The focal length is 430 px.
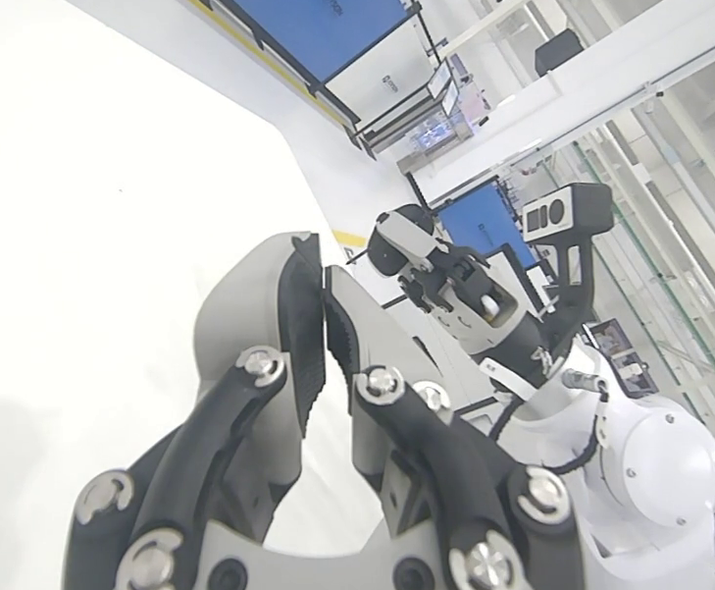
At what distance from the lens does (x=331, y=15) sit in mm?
1930

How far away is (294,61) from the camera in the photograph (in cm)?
209.7

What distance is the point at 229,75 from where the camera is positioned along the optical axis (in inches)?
63.32

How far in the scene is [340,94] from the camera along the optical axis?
246.7 cm

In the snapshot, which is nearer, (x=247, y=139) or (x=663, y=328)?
(x=247, y=139)

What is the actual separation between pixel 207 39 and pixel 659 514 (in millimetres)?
1868

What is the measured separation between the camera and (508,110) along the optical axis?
283.8 centimetres

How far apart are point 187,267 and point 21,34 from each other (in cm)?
21.7

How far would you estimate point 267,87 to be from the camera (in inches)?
75.10

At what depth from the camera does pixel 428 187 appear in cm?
316.1

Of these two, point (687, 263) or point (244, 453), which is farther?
point (687, 263)

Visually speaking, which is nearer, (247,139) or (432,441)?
(432,441)

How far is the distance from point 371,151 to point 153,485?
120.85 inches

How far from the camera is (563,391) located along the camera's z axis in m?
0.302

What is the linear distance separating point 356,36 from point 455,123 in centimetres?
113.2

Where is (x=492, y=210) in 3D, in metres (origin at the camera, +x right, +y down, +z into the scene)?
(0.967, -0.655, 3.270)

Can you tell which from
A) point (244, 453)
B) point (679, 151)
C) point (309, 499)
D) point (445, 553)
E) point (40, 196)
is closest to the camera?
point (445, 553)

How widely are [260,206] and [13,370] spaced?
0.355 m

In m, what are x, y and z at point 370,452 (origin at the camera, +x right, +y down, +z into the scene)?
(0.002, 0.030, 0.093)

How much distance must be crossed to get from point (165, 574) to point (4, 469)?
0.208m

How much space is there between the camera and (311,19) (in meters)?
1.912

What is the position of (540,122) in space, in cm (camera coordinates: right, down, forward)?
(112.5, -111.1, 275.3)

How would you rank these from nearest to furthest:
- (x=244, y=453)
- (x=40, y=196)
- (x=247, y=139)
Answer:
(x=244, y=453) → (x=40, y=196) → (x=247, y=139)
